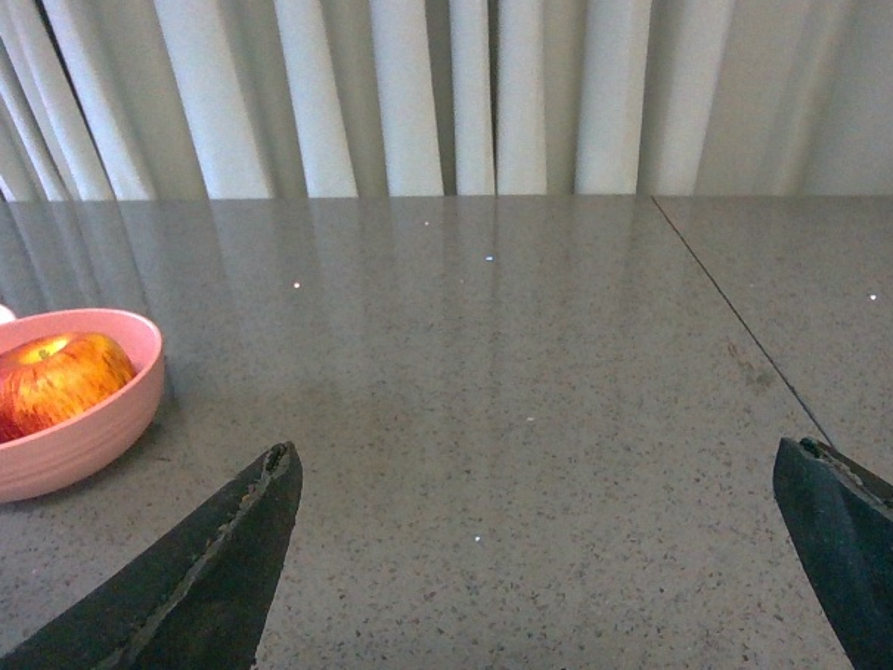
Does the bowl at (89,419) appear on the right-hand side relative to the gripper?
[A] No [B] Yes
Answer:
[A] No
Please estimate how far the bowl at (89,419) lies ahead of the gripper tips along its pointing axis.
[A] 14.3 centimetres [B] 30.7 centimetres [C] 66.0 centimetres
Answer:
[A] 14.3 centimetres
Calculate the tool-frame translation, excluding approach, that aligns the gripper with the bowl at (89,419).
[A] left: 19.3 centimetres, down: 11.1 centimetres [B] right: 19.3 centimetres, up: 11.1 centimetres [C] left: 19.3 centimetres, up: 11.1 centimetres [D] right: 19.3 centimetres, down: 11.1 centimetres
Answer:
[A] left: 19.3 centimetres, down: 11.1 centimetres
